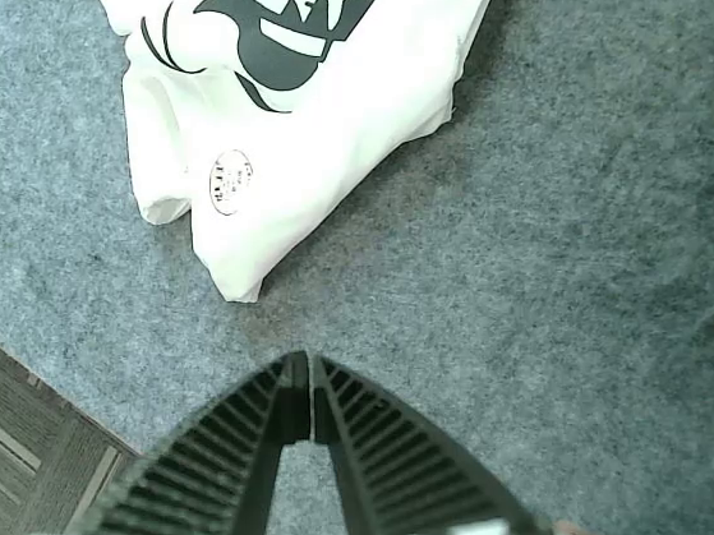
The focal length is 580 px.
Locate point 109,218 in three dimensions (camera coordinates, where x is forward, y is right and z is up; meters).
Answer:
(0.257, -0.112, 0.022)

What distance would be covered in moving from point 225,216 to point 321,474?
11.0 cm

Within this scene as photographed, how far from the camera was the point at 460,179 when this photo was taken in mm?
232

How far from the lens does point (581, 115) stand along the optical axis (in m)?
0.225

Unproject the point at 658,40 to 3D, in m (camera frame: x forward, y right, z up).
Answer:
(0.221, 0.112, 0.085)

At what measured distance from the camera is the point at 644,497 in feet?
0.702

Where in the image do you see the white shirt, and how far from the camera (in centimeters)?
(304,81), 21.7 centimeters

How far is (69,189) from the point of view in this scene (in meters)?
0.261

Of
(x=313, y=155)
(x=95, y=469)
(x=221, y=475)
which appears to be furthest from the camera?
(x=95, y=469)

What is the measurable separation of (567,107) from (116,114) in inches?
7.51

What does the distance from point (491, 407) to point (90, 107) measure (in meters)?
0.216

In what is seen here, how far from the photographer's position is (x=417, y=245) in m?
0.232

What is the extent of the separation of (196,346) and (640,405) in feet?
0.573

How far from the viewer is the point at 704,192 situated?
0.712ft

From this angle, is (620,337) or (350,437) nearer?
(350,437)

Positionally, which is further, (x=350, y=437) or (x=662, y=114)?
(x=662, y=114)

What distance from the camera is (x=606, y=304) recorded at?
0.720ft

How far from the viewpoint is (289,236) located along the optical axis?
0.221 meters
